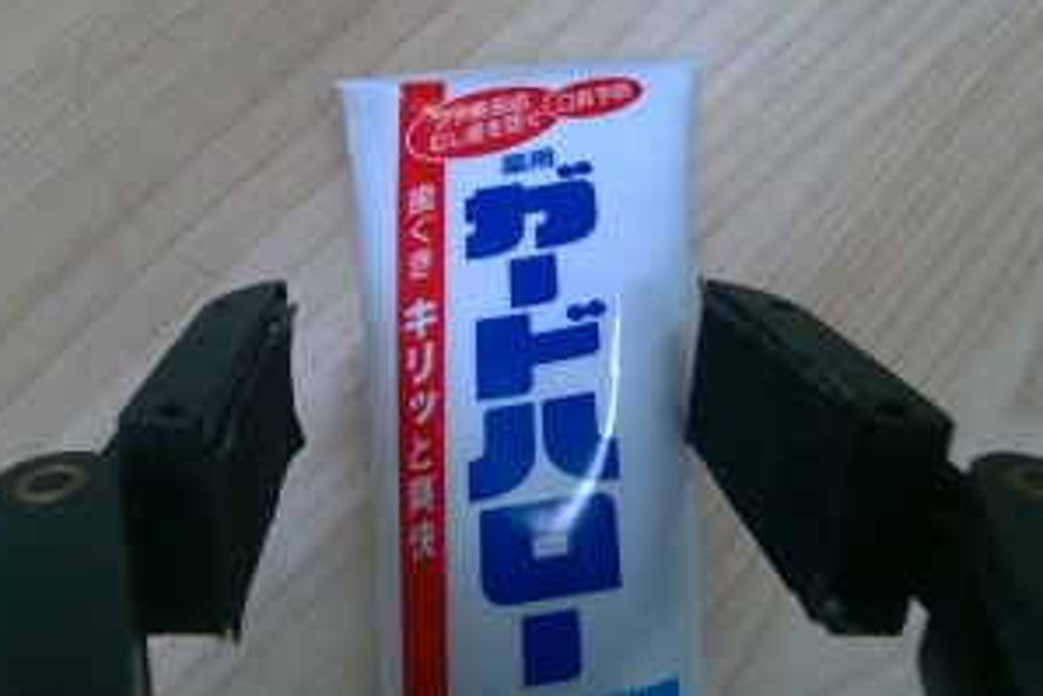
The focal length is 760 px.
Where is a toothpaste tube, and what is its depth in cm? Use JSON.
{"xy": [519, 162], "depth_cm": 11.8}
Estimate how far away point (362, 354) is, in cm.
13.4
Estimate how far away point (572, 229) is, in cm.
11.3
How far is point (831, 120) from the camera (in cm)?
13.5
